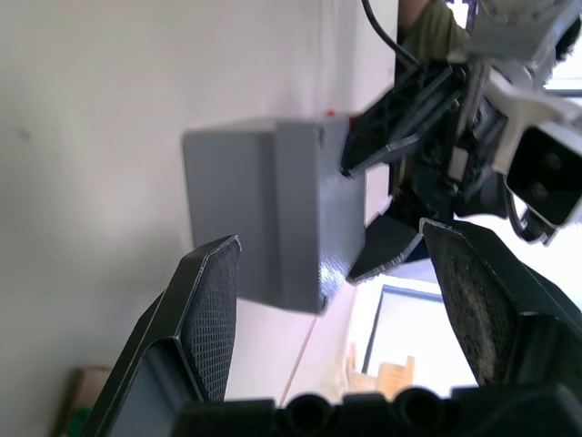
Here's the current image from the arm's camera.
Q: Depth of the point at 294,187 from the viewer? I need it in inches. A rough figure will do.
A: Around 5in.
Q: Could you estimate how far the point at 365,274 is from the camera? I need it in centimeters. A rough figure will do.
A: The camera is 20cm from the point at 365,274.
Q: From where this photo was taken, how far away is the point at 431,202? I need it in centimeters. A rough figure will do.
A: It's roughly 20cm from the lens.
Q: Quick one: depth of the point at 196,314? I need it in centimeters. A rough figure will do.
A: About 7cm.
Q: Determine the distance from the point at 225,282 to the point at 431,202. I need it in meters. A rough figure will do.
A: Close to 0.15m.
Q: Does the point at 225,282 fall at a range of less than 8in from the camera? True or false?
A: True.
